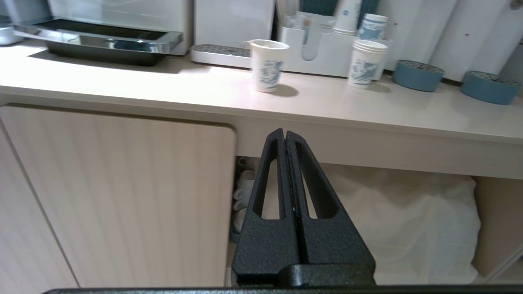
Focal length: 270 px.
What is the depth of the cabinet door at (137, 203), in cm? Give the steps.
True size ≈ 40.3 cm
Edges: (37, 195), (228, 211)
Size in the image = √((228 − 37)² + (211 − 195)²) = 192 px
Depth = focal length × true size / size in the image = 270 × 40.3 / 192 = 56.7 cm
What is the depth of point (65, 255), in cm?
67.1
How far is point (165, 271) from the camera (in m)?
0.72
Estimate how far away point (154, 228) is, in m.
0.62
